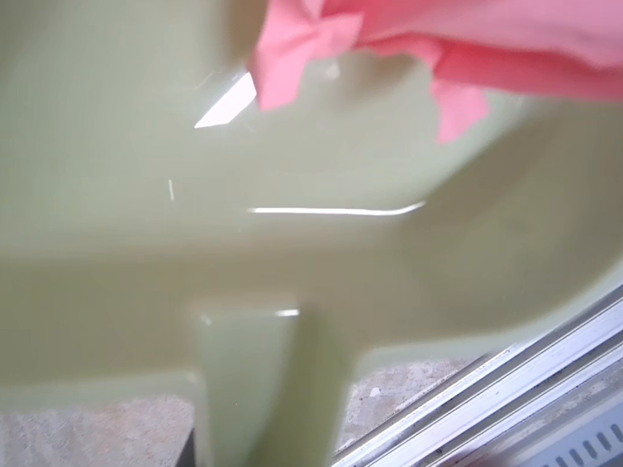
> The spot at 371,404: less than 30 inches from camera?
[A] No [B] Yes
[B] Yes
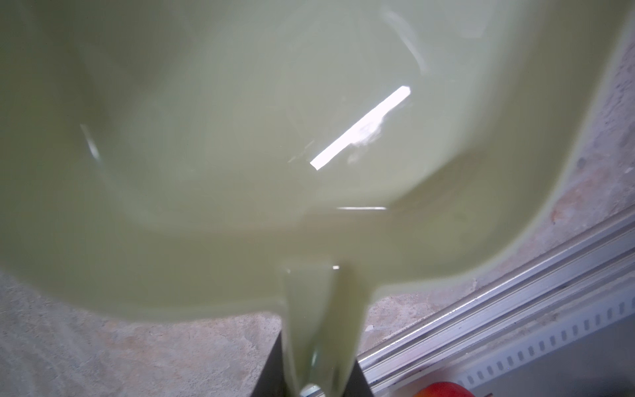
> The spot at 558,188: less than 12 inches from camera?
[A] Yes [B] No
[A] Yes
